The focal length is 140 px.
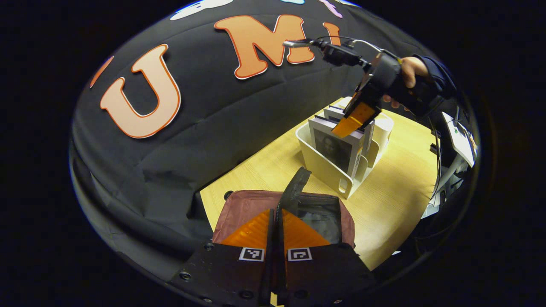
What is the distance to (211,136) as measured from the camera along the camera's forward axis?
437mm

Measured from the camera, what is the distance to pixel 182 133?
36.0 cm

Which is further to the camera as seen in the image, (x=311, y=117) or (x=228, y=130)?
(x=311, y=117)

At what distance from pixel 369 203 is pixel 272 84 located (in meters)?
0.570

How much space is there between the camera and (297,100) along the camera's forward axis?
1.844 ft

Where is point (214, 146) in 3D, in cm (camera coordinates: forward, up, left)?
(47.4, 3.4, 22.0)

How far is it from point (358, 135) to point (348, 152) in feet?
0.207

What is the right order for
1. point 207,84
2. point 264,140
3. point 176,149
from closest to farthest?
point 207,84
point 176,149
point 264,140

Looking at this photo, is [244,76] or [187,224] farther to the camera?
[187,224]

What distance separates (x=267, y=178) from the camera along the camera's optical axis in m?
0.539

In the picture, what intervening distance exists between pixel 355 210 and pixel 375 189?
0.348 ft

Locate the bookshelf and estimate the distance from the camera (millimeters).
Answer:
[324, 168], 377 millimeters

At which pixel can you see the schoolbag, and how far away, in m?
[243,204], 0.360 m

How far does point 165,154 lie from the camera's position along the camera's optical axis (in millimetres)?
364

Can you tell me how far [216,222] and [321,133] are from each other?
1.765 feet

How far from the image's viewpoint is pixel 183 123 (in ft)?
1.119

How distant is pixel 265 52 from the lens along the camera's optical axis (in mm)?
314

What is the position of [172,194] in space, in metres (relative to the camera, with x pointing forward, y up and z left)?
(0.449, -0.198, 0.441)

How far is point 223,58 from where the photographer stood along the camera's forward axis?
0.881ft
